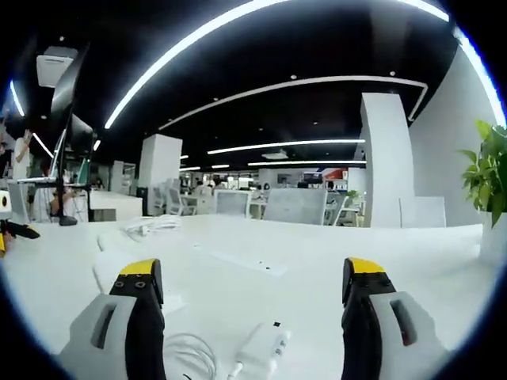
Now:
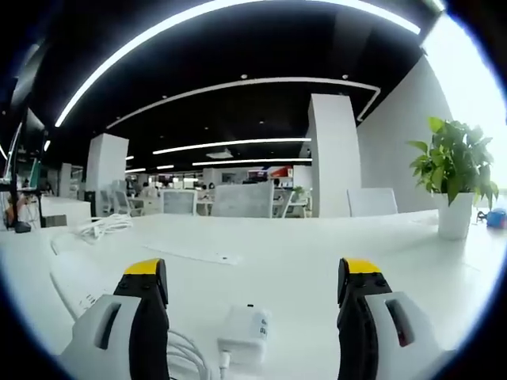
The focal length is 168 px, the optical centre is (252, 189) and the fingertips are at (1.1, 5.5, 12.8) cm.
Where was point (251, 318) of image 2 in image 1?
[272, 337]
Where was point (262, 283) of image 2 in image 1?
[297, 299]
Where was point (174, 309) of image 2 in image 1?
[204, 314]
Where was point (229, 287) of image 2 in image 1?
[264, 300]
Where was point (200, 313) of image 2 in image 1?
[230, 322]
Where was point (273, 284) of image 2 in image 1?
[308, 302]
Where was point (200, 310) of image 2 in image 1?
[231, 319]
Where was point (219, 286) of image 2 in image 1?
[255, 297]
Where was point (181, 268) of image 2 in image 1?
[222, 274]
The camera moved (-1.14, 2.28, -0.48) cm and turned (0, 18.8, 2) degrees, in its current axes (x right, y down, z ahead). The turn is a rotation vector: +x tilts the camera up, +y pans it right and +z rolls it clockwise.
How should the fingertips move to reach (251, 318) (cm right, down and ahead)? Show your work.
Match in image 1: (272, 337)
Lens distortion: too large to triangulate
Estimated depth ≈ 10.5 cm
Right of the camera ≈ -0.1 cm
Down from the camera ≈ 10.3 cm
Offset = (right, down, depth) − fingertips = (-0.1, 10.3, 10.5) − (1.1, 5.5, 12.8) = (-1.2, 4.8, -2.3) cm
Would the fingertips close on that exact spot? no
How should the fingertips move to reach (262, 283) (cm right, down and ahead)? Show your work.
Match in image 1: (297, 299)
Lens distortion: too large to triangulate
Estimated depth ≈ 22.5 cm
Right of the camera ≈ 1.5 cm
Down from the camera ≈ 14.2 cm
Offset = (right, down, depth) − fingertips = (1.5, 14.2, 22.5) − (1.1, 5.5, 12.8) = (0.4, 8.7, 9.7) cm
Would the fingertips close on that exact spot? no
